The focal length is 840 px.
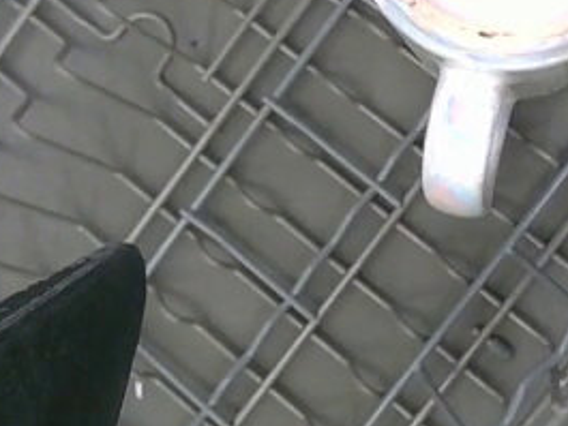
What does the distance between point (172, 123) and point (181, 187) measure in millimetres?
28

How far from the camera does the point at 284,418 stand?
35.9cm

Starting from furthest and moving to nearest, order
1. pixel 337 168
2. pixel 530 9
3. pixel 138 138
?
pixel 138 138, pixel 337 168, pixel 530 9

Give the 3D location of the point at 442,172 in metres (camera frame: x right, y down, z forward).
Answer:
(0.045, -0.011, 0.234)

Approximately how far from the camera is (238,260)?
36.3 centimetres

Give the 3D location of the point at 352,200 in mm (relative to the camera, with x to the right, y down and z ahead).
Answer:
(29, -5, 347)

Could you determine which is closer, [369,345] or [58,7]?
[369,345]

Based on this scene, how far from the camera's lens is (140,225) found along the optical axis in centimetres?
37.2

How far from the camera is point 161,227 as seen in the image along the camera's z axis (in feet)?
1.224

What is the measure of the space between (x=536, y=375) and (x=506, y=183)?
8.8cm

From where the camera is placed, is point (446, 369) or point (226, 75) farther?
point (226, 75)

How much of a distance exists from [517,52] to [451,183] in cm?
4.4

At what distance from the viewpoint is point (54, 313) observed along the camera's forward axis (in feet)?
0.388

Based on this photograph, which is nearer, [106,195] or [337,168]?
[337,168]

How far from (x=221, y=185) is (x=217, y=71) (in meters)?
0.048

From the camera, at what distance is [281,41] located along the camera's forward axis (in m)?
0.353

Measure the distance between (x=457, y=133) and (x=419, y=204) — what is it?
0.112m

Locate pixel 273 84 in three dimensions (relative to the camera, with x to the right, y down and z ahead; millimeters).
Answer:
(-4, -54, 356)

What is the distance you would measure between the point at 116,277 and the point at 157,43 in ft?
0.766

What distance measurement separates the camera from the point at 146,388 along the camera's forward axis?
0.378 m

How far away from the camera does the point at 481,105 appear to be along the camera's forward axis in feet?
0.736

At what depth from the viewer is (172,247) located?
0.371m

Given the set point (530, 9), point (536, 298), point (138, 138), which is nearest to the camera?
point (530, 9)
